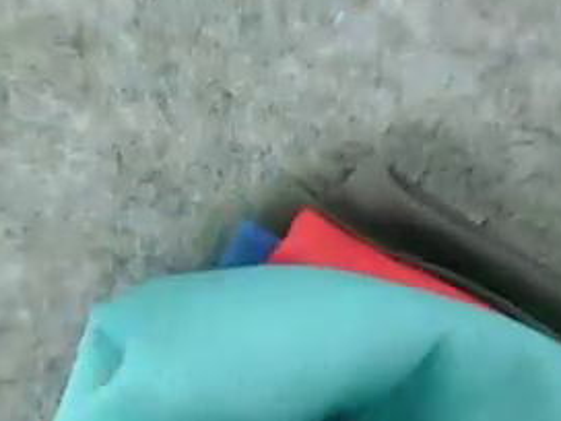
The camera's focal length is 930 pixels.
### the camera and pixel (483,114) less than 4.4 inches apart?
no

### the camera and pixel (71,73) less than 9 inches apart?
yes

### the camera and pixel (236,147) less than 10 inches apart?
yes

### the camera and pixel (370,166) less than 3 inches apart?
no

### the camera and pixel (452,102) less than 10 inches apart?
yes

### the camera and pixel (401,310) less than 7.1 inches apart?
yes

